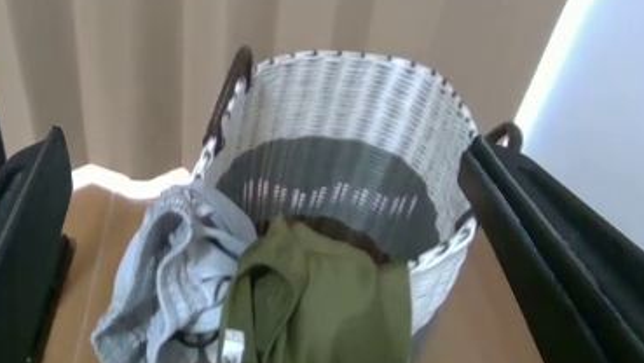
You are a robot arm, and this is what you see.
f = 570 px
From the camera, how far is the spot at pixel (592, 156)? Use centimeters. about 100.6 centimetres
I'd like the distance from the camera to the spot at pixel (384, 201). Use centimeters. about 94.3 centimetres
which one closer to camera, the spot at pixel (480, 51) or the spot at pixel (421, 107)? the spot at pixel (421, 107)
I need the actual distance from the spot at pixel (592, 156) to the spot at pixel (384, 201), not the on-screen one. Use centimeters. about 35.3 centimetres
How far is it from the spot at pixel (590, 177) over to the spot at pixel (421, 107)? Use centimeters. about 33.9 centimetres
